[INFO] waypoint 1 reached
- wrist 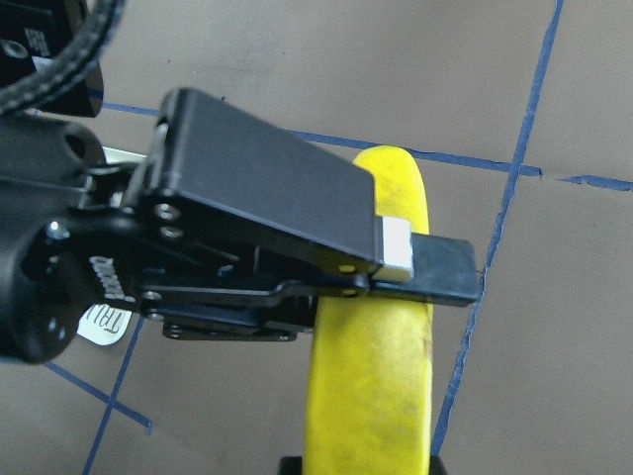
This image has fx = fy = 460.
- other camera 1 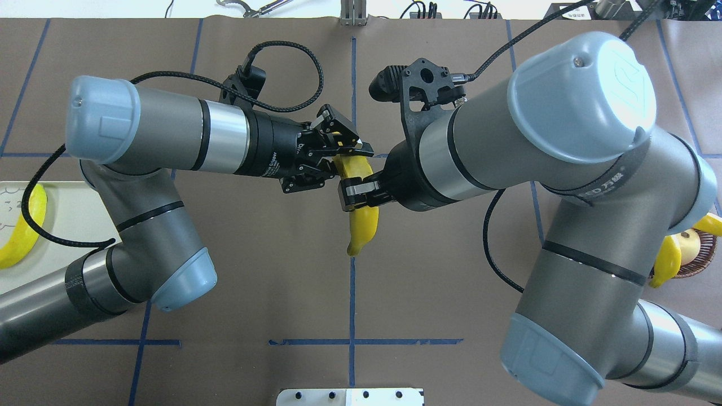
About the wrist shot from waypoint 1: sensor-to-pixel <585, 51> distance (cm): 45.7
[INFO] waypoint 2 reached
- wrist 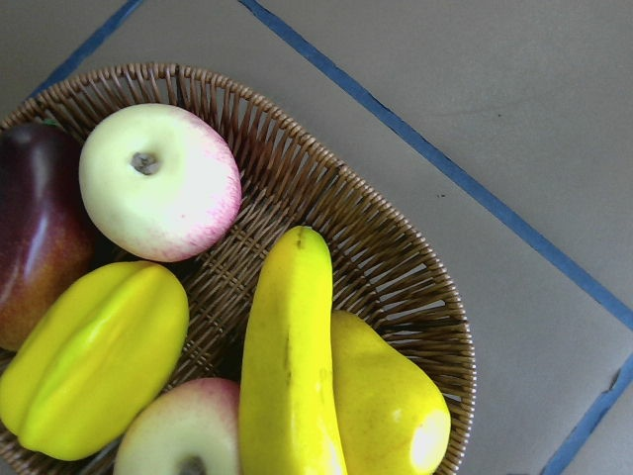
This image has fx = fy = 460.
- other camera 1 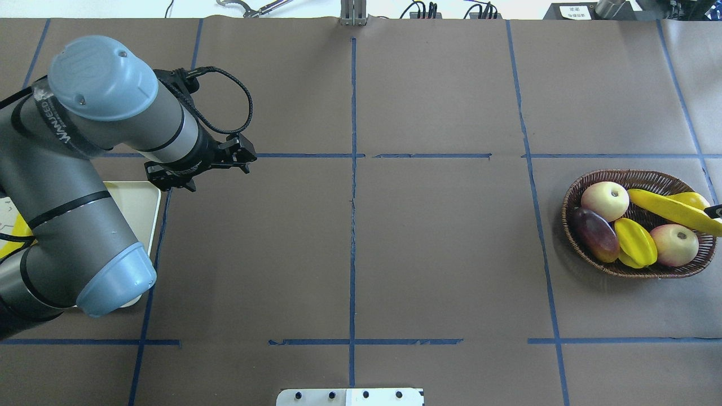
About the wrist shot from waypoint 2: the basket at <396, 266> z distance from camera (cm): 26.3
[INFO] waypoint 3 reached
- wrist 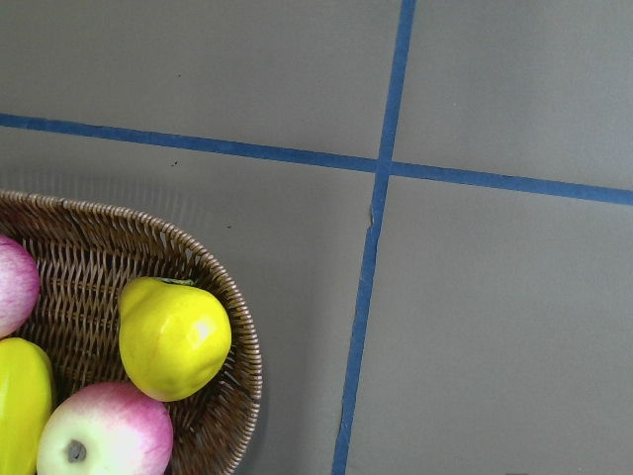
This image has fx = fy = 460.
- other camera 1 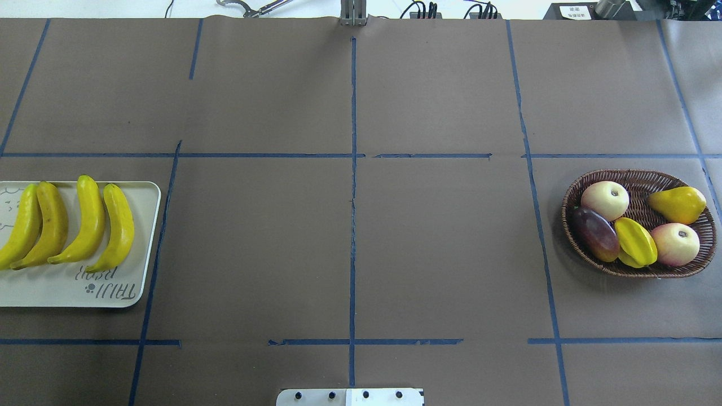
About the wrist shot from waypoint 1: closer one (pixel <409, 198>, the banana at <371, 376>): banana at <371, 376>
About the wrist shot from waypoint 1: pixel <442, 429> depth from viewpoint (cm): 43.0
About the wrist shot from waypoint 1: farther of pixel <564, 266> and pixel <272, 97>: pixel <272, 97>
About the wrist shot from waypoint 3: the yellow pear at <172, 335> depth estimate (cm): 27.5
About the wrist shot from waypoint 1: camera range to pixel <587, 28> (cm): 46.1
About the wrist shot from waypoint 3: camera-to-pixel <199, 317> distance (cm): 28.3
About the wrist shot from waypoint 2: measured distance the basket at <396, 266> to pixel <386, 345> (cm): 4.8
